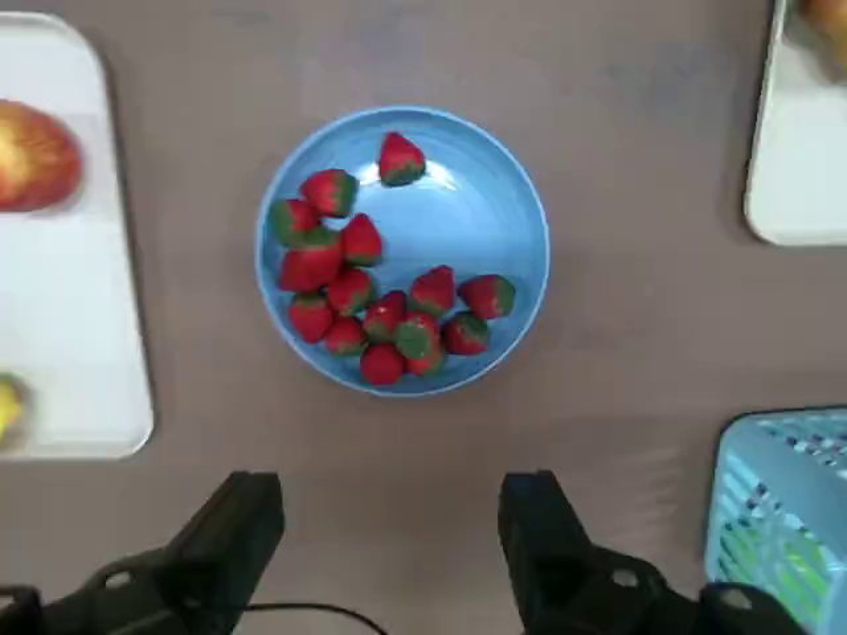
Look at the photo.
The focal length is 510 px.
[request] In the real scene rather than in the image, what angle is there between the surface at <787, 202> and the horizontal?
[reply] 1°
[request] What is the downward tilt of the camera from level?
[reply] 74°
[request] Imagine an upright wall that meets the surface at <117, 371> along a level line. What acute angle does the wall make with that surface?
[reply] 90°
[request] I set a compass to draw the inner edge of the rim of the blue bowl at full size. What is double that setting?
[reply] 19.0 cm
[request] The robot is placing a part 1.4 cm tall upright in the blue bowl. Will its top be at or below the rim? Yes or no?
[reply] yes
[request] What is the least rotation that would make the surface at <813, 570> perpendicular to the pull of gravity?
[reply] 76°
